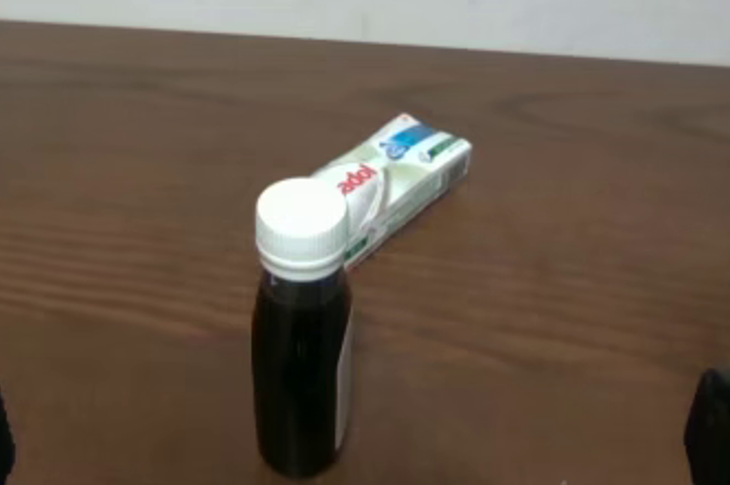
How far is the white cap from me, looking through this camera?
22.6 cm.

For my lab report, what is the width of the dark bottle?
3.4 cm.

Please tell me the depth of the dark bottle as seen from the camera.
23.4 cm.

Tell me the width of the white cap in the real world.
2.9 cm.

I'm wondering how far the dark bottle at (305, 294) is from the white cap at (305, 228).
2.4 cm.

